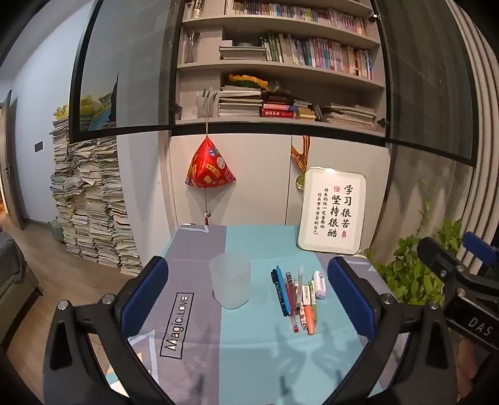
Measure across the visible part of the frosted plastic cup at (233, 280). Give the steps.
Actual size ~ 7.0 cm
Opposite edges: (211, 280), (250, 280)
Apparent size = 250 - 211 = 39 px
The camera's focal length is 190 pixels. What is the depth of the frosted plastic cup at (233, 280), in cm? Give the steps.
Depth = focal length * actual size / apparent size = 190 * 7.0 / 39 = 34.1 cm
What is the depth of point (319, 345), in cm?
24.7
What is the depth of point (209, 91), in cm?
72.4
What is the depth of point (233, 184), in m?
0.814
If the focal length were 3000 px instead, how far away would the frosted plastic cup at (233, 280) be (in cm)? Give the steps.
Depth = focal length * actual size / apparent size = 3000 * 7.0 / 39 = 538.5 cm
